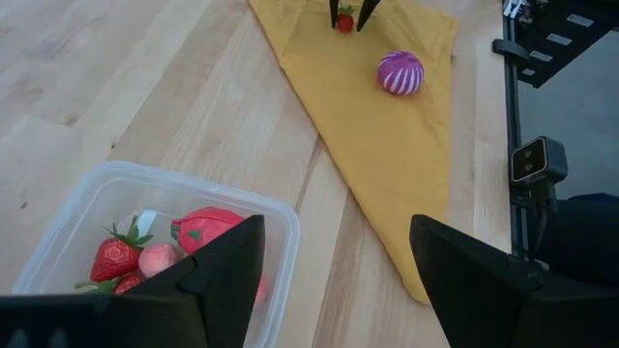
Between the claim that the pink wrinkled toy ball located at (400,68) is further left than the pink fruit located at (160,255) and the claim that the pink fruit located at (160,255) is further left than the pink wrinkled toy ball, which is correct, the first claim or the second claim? The second claim
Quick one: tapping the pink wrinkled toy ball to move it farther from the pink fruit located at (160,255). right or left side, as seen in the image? Left
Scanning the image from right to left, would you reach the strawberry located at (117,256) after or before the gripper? After
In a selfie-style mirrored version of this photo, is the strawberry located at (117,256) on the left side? No
